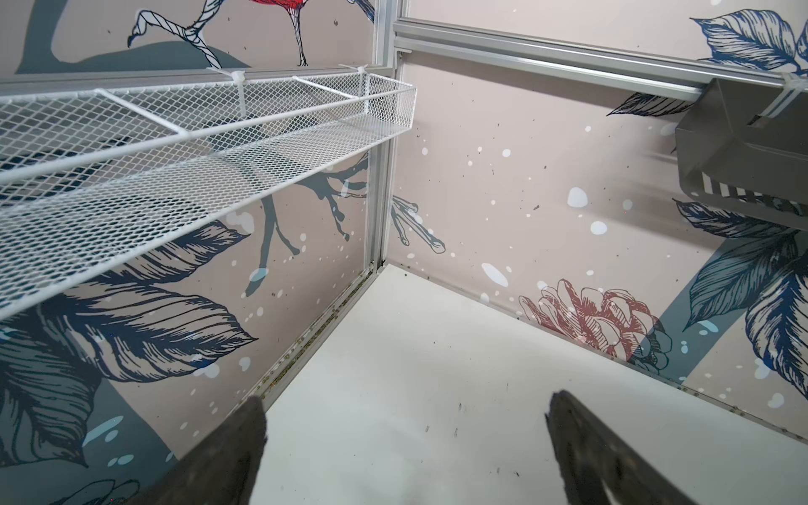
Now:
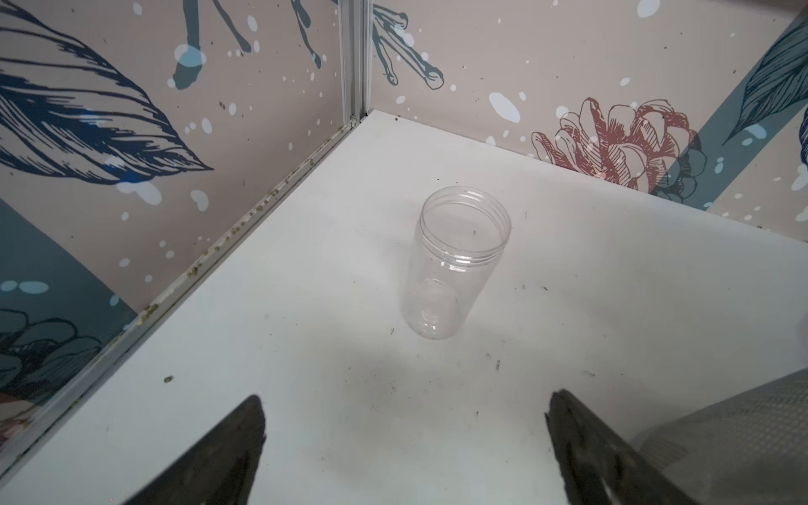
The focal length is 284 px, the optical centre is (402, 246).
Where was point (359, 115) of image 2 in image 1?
[377, 263]
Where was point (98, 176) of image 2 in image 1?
[184, 370]
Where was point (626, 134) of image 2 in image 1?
[598, 310]
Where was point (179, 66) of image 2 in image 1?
[251, 282]
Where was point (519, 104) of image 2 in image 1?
[506, 274]
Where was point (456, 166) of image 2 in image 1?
[451, 327]
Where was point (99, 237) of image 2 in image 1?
[173, 412]
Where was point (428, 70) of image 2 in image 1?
[433, 240]
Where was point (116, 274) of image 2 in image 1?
[176, 436]
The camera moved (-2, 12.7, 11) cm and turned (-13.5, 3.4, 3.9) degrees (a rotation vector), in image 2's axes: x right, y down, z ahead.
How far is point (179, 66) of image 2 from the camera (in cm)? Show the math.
In image 1: (251, 282)
Lens distortion: small, but non-square pixels can throw off triangulation
Estimated depth ≈ 26.1 cm
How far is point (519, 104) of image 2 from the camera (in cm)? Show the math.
In image 1: (506, 274)
Lens distortion: small, but non-square pixels can throw off triangulation
Estimated depth ≈ 48.2 cm
